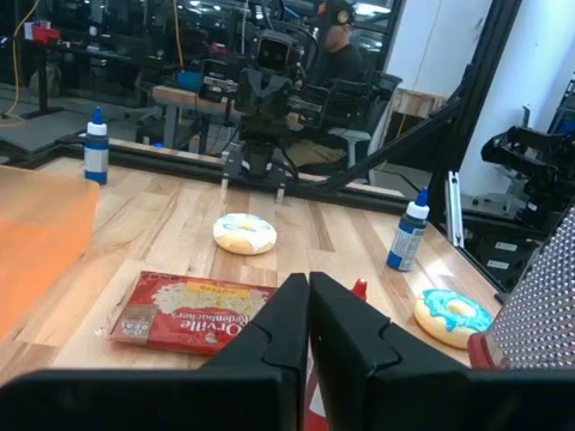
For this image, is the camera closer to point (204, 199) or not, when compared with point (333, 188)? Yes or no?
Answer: Yes.
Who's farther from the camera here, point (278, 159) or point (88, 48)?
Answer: point (88, 48)
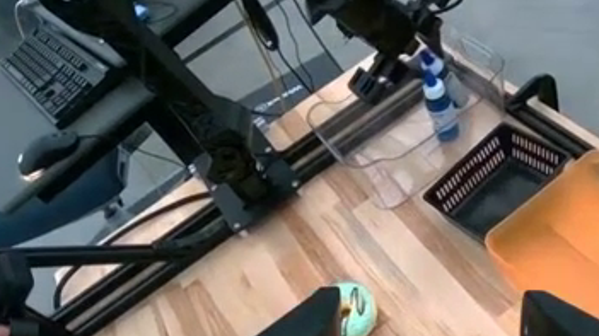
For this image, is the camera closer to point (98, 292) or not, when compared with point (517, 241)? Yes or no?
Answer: No.
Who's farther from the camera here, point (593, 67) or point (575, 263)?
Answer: point (593, 67)
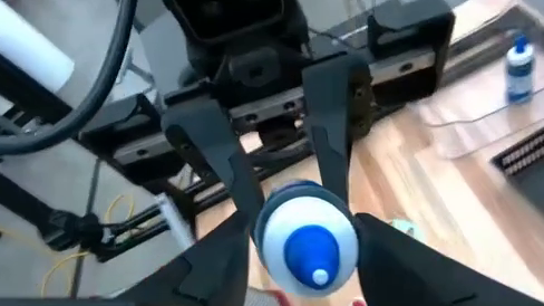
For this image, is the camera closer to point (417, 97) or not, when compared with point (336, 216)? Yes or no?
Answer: No.
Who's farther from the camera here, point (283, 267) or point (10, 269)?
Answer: point (10, 269)
